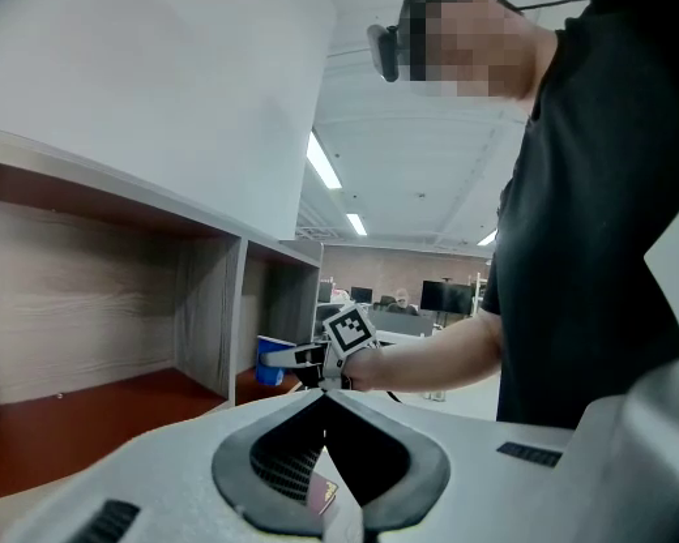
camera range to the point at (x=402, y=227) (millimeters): 4465
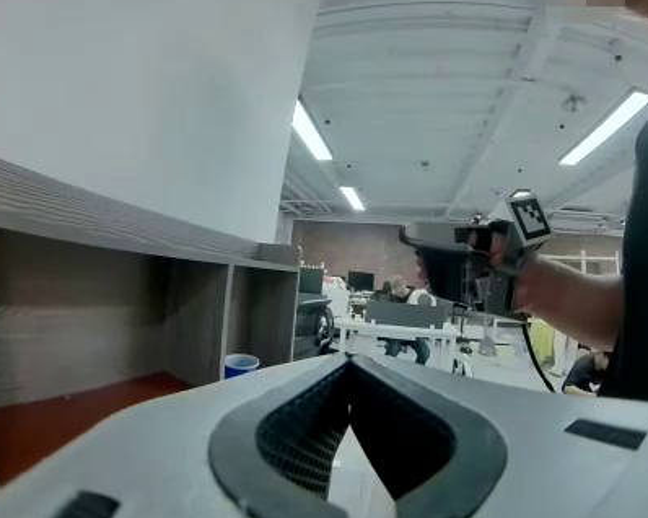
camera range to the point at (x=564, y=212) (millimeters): 3459
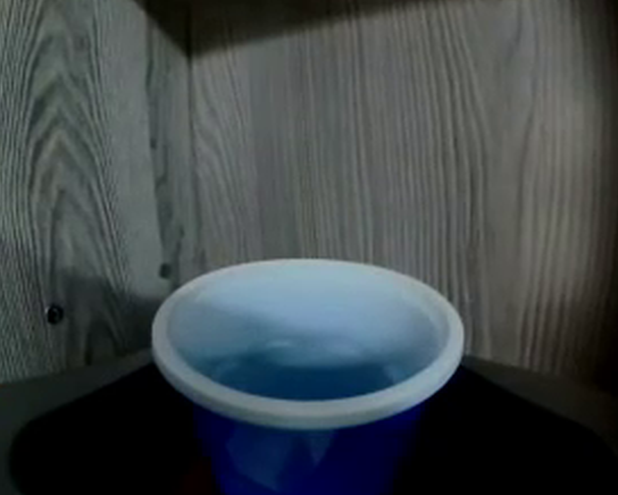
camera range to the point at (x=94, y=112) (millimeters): 143
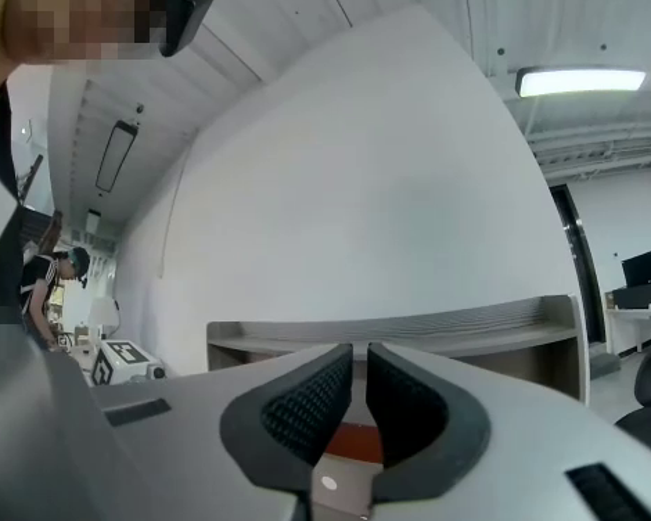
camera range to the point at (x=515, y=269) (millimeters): 324
